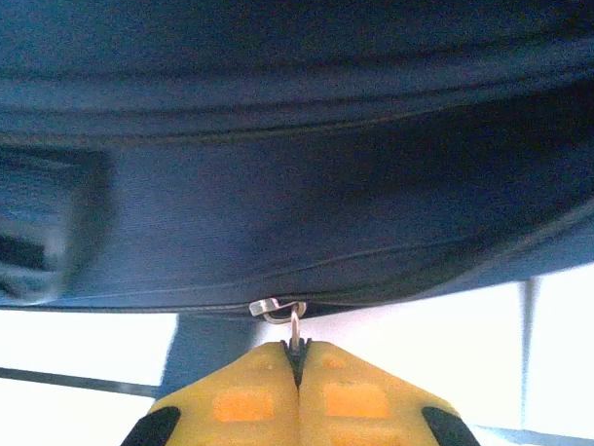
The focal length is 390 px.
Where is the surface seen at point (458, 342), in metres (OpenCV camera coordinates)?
(0.045, 0.033, 0.107)

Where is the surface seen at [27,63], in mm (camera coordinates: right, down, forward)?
(-77, -46, 108)

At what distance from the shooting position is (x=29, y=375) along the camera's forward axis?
123 millimetres

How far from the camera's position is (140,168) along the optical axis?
119mm

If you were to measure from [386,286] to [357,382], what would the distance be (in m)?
0.05

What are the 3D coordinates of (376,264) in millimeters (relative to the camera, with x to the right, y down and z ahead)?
(25, 13, 120)

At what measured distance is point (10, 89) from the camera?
0.11 m

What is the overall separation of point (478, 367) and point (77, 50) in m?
0.14

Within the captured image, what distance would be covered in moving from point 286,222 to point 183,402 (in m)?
0.07

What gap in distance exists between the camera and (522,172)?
119 mm

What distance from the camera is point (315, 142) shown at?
120 mm

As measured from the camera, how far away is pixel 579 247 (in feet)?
0.36

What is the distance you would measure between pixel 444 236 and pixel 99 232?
0.11 meters

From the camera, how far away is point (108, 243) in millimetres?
123

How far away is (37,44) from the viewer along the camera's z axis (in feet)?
0.36

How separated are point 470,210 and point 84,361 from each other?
13.1 centimetres

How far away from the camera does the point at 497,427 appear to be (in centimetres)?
10.5

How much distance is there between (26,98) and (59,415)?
0.322ft
